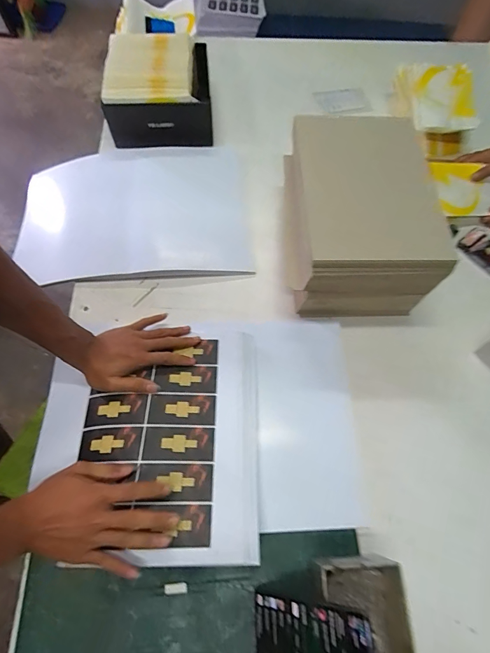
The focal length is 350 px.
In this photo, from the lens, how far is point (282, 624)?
1.391ft

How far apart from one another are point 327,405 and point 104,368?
13.89 inches

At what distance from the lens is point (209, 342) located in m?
0.585

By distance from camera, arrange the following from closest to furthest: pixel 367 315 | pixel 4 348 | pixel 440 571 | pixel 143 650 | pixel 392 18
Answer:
pixel 143 650 < pixel 440 571 < pixel 367 315 < pixel 4 348 < pixel 392 18

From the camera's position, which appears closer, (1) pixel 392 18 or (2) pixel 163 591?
(2) pixel 163 591

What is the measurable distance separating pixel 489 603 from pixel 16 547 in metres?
0.591

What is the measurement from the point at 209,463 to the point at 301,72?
106.5 cm

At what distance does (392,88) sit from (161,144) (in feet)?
1.878

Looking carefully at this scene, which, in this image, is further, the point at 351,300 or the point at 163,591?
the point at 351,300

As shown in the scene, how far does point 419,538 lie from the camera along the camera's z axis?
0.508m

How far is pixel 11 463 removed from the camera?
71.6cm

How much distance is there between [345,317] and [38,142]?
2106mm

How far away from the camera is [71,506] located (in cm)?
39.1

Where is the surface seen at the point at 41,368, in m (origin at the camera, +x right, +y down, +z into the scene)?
(-0.755, 0.159, 1.329)

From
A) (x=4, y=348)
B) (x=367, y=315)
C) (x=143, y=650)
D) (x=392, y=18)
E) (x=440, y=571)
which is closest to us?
(x=143, y=650)

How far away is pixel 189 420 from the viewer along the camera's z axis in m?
0.506

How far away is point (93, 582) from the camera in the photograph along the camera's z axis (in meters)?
0.468

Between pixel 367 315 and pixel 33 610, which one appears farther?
pixel 367 315

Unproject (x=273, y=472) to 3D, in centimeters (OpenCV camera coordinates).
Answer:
(4.5, 23.3, 56.2)

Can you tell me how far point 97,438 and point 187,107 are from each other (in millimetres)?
685

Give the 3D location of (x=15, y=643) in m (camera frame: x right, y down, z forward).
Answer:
(-0.285, 0.395, 0.444)

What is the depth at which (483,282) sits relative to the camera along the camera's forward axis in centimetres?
68.7

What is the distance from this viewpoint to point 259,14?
6.845 feet
